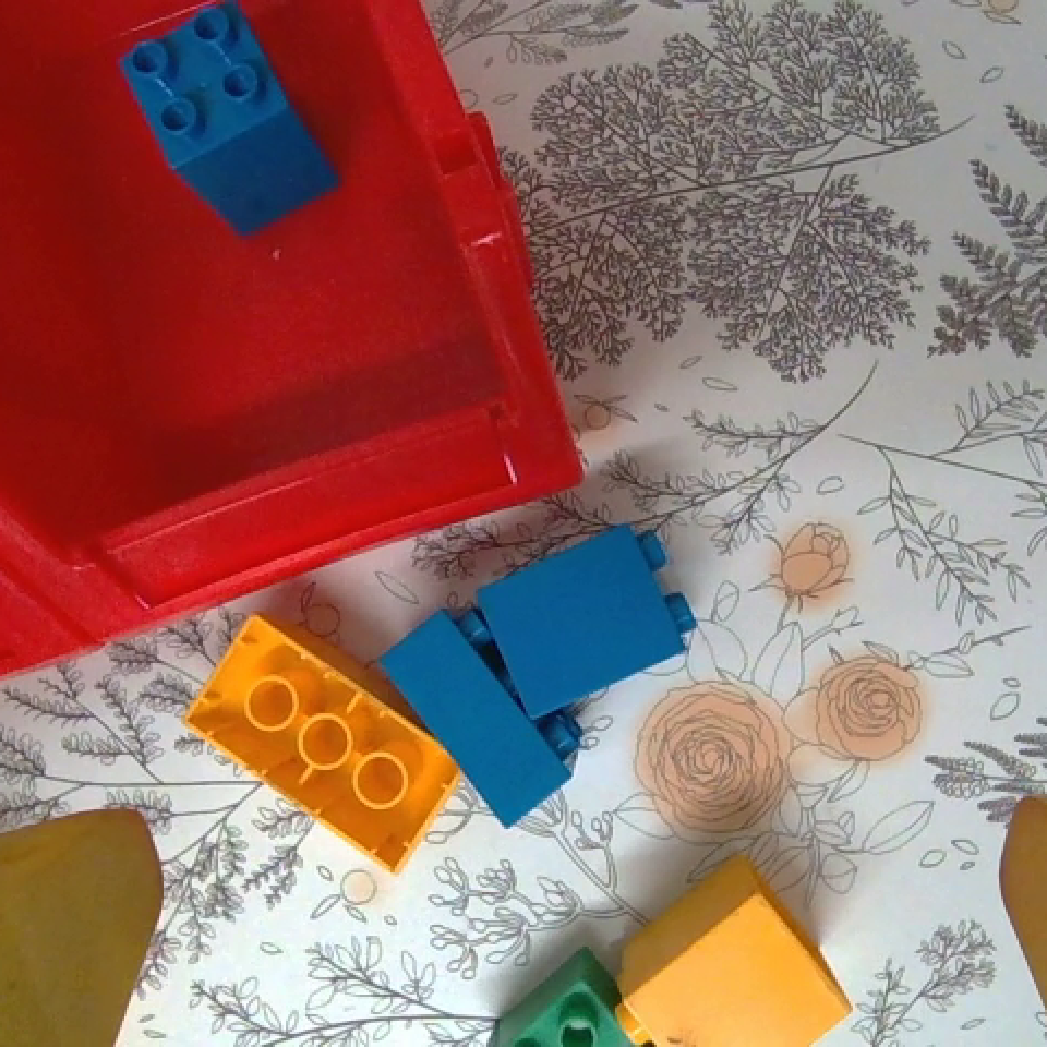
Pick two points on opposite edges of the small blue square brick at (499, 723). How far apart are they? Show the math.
True size ≈ 4.8 cm
Edge pixels: (421, 624), (553, 792)
Size in the image = √((553 − 421)² + (792 − 624)²) = 214 px
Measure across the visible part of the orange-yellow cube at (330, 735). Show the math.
True size ≈ 6.3 cm
Edge pixels: (223, 659), (436, 810)
Size in the image = √((436 − 223)² + (810 − 659)²) = 261 px
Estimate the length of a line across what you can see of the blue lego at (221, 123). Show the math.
True size ≈ 3.1 cm
Edge pixels: (166, 156), (281, 89)
Size in the image = √((281 − 166)² + (156 − 89)²) = 133 px
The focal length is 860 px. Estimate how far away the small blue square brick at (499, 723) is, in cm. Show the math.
Distance = focal length × true size ÷ size in the image = 860 × 4.8 ÷ 214 = 19.3 cm
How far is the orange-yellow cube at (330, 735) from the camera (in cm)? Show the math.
Distance = focal length × true size ÷ size in the image = 860 × 6.3 ÷ 261 = 20.8 cm
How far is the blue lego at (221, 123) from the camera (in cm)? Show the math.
Distance = focal length × true size ÷ size in the image = 860 × 3.1 ÷ 133 = 20.0 cm
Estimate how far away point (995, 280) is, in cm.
22.3
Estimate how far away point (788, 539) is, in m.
0.22
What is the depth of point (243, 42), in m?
0.20
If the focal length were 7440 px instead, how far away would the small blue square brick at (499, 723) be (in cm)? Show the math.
Distance = focal length × true size ÷ size in the image = 7440 × 4.8 ÷ 214 = 166.9 cm
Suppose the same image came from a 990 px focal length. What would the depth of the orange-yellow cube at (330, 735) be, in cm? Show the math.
Distance = focal length × true size ÷ size in the image = 990 × 6.3 ÷ 261 = 23.9 cm
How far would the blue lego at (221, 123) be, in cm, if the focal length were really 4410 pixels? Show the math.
Distance = focal length × true size ÷ size in the image = 4410 × 3.1 ÷ 133 = 102.8 cm
